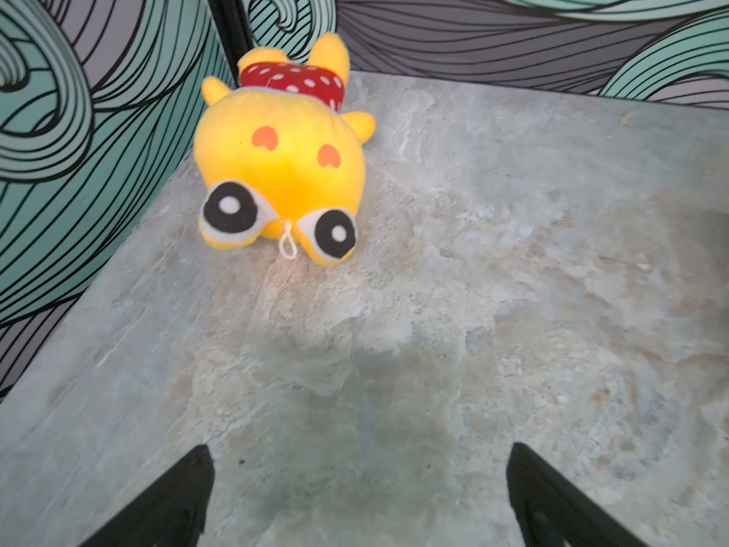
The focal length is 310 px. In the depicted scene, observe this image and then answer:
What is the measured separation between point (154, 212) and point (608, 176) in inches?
15.52

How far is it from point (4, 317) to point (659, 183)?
531 millimetres

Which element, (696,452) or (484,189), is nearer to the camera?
(696,452)

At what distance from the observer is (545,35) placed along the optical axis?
0.34 m

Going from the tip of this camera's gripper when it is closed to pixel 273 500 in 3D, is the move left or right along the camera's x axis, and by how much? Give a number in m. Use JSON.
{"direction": "left", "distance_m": 0.045}

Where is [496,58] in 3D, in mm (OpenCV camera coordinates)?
(153, -234, 364)

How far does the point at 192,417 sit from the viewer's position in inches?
6.87

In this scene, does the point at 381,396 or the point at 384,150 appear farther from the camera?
the point at 384,150

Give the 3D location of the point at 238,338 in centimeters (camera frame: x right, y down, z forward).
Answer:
(-8.3, 4.0, 19.9)

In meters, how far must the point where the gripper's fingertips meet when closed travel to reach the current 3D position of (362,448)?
0.08

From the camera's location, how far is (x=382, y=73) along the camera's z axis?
40.7 cm

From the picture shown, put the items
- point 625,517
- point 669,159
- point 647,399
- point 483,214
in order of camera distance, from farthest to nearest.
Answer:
point 669,159, point 483,214, point 647,399, point 625,517

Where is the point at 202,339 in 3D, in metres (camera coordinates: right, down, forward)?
(-0.107, 0.041, 0.199)

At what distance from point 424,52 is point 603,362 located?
0.36 metres

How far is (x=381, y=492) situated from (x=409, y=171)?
230mm

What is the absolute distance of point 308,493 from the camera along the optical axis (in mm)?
155

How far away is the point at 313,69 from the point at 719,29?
396 millimetres

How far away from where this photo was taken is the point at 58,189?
0.23 m

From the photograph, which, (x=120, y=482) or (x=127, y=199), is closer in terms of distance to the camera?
(x=120, y=482)

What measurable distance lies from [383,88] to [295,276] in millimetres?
248

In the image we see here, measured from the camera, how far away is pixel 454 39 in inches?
14.24

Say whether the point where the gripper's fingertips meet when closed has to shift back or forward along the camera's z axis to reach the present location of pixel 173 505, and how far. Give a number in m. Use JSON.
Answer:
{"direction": "back", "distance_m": 0.022}

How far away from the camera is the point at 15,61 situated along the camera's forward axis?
0.20m

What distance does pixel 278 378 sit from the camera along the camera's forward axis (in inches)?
7.32

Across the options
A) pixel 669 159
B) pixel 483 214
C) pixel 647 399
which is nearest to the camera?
pixel 647 399

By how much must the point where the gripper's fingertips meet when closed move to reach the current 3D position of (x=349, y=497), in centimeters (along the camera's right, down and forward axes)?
(-0.6, 5.5, 6.0)

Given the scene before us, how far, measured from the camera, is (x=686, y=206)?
25.4cm
